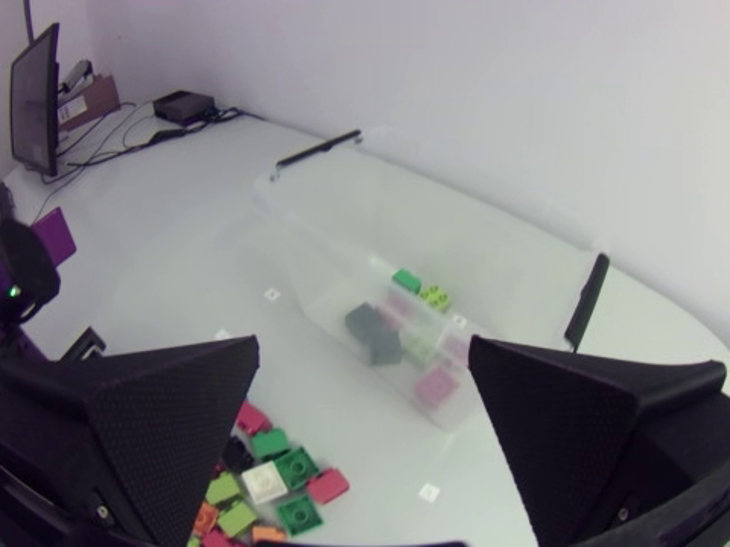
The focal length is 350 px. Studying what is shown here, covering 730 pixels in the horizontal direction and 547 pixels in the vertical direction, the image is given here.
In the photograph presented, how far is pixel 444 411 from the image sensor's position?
0.929 feet

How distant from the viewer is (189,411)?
63 millimetres

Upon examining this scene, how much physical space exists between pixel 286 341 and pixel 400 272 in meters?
0.156

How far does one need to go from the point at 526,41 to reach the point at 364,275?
1.475ft

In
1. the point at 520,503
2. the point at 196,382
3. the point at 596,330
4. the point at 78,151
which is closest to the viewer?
the point at 196,382

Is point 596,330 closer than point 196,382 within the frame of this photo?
No

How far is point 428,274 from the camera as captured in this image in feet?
1.398

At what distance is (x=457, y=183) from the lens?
34.0 cm

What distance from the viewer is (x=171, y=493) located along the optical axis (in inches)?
2.04

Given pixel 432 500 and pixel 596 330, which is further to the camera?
pixel 596 330

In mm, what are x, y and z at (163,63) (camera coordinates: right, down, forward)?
(-788, -805, 989)

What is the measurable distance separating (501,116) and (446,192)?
0.827ft

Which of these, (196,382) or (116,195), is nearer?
(196,382)

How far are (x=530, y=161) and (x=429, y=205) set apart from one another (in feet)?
0.847

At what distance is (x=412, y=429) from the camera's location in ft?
1.040

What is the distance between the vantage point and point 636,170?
38.9 centimetres

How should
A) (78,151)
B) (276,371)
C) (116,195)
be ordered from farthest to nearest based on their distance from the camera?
(78,151), (116,195), (276,371)

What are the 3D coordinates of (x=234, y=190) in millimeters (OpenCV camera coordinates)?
(-239, -150, 591)

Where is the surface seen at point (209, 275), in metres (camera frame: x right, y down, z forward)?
(-0.216, 0.005, 0.446)

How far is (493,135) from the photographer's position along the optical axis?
516 millimetres

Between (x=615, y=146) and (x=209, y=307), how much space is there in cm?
61.9

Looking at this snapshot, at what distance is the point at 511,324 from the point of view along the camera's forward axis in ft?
1.199

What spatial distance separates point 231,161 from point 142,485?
28.46 inches
